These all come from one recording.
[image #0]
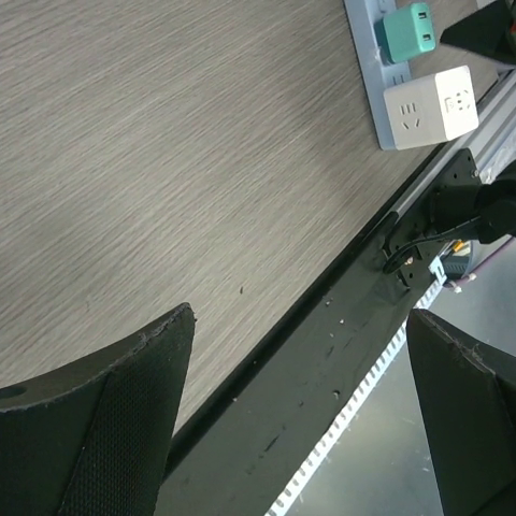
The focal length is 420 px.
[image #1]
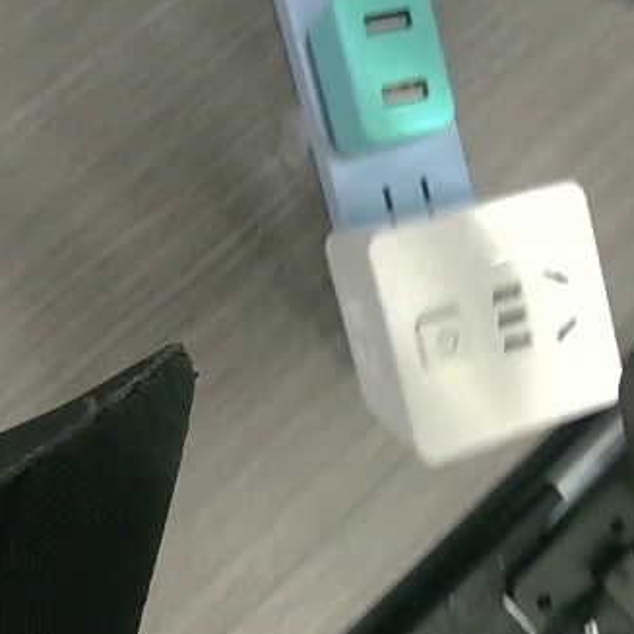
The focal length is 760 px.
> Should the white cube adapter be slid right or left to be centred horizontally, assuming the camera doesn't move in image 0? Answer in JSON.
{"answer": "left"}
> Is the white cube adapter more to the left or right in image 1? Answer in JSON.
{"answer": "right"}
